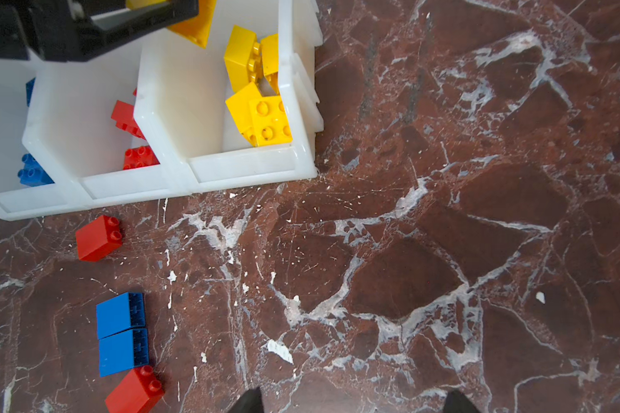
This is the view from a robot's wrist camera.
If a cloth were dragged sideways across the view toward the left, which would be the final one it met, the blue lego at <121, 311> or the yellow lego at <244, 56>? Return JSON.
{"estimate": "the blue lego"}
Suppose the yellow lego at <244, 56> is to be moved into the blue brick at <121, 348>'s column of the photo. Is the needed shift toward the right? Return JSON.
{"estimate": "no"}
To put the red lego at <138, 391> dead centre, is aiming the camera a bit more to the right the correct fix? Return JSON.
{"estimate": "no"}
